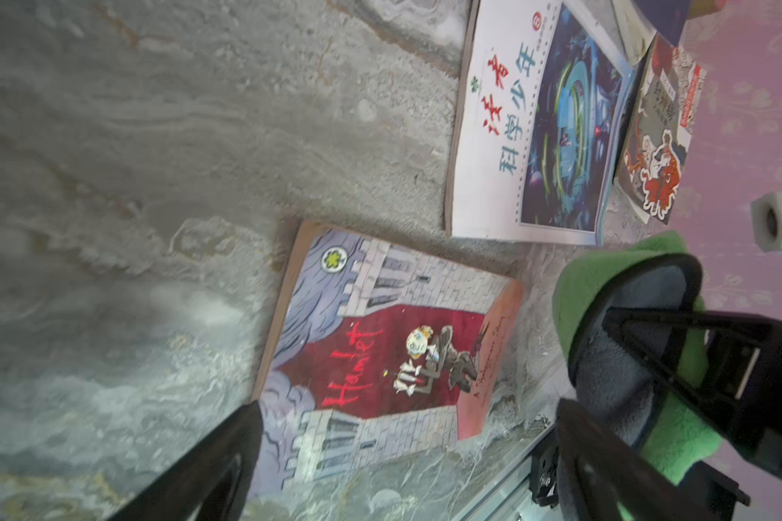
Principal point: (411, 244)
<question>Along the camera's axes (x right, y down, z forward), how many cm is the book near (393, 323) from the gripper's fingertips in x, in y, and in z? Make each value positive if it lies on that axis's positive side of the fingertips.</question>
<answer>(-1.0, -0.6, 8.9)</answer>
